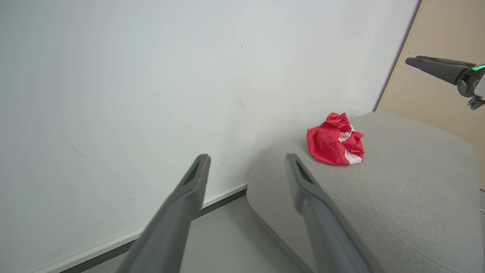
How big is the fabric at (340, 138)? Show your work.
Actual span ≈ 14.8 cm
Edges: (307, 138), (359, 138)
Span in the image = 359 - 307 = 52 px
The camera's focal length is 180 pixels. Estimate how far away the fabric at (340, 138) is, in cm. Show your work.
Distance = focal length * actual span / span in the image = 180 * 14.8 / 52 = 51.2 cm
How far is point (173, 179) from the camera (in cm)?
57.1
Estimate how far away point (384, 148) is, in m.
0.573
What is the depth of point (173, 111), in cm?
47.4
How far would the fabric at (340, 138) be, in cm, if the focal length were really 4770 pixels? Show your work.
Distance = focal length * actual span / span in the image = 4770 * 14.8 / 52 = 1357.6 cm
